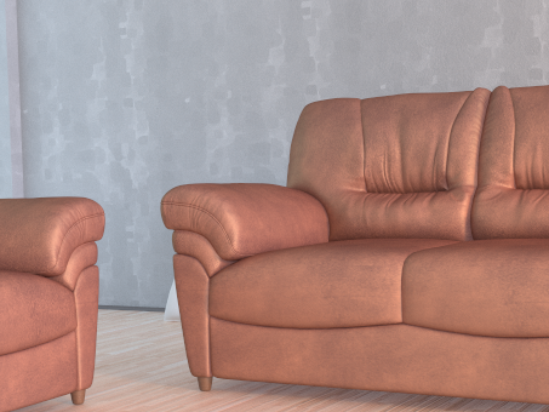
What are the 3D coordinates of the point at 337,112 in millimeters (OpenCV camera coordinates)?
(231, -343, 3957)

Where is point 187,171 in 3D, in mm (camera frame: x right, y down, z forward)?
(-439, -173, 5405)

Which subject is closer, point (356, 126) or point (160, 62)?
point (356, 126)

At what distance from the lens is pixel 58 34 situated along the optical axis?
576 cm

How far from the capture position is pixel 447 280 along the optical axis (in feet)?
9.63

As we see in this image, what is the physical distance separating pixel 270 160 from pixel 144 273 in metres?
0.94

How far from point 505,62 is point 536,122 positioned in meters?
1.13

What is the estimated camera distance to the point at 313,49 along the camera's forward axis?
199 inches

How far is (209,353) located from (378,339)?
58 cm

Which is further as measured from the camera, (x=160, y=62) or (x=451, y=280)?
(x=160, y=62)

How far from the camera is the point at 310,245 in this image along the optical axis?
11.1 ft

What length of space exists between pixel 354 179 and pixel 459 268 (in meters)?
0.96

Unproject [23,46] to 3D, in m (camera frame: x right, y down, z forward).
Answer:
(-1.37, -0.87, 5.88)

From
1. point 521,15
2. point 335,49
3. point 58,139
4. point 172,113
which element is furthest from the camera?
point 58,139

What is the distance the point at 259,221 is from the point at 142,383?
0.68 metres

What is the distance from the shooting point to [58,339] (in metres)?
3.09

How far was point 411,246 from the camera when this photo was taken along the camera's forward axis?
322 cm

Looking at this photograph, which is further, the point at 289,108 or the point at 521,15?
the point at 289,108

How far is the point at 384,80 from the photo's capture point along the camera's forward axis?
489cm

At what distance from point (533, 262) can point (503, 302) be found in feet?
0.43

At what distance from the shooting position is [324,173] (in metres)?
3.89

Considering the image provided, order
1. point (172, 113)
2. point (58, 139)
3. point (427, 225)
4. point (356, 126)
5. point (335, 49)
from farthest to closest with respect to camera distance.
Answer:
1. point (58, 139)
2. point (172, 113)
3. point (335, 49)
4. point (356, 126)
5. point (427, 225)

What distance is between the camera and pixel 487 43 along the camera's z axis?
4661 millimetres
